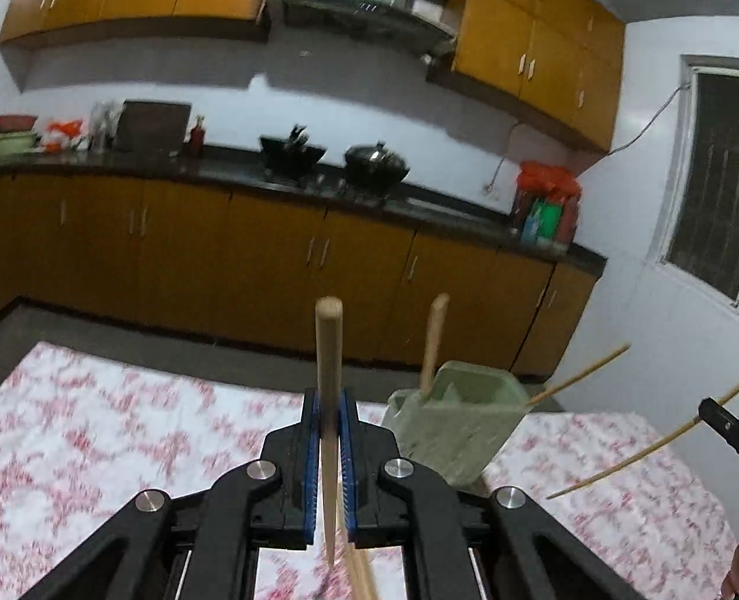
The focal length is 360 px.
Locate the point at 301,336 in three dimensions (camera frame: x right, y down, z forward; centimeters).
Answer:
(-29.9, 16.2, 157.5)

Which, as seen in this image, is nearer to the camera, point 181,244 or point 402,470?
point 402,470

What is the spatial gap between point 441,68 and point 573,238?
1.292 meters

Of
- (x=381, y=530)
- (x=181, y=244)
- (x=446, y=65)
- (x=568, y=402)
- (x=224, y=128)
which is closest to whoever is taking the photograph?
(x=381, y=530)

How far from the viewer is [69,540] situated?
0.168 m

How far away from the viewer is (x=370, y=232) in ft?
4.731

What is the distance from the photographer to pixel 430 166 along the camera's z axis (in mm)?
1929

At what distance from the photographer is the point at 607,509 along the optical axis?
0.379 meters

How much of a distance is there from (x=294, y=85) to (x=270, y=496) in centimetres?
196.8

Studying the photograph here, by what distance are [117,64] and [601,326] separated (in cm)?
305.5

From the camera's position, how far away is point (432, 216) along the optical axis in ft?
5.167

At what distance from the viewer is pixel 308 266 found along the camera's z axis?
1449 mm

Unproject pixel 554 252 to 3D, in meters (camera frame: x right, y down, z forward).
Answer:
(0.974, -0.247, 1.710)

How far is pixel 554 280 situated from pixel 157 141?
2.194 metres

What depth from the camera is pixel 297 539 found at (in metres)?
0.058

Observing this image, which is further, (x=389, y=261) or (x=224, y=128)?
(x=224, y=128)

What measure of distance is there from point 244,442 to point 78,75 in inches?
90.50

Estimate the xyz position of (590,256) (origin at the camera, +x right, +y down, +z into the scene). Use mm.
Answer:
(1312, -259, 1835)

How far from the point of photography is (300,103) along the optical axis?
166.3 centimetres

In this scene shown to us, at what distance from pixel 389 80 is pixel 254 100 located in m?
0.726

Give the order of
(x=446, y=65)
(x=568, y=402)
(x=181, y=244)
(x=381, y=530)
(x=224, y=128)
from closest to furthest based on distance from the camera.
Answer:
1. (x=381, y=530)
2. (x=181, y=244)
3. (x=446, y=65)
4. (x=224, y=128)
5. (x=568, y=402)

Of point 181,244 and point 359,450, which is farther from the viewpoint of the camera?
point 181,244

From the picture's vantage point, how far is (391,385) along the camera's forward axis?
163.8 cm
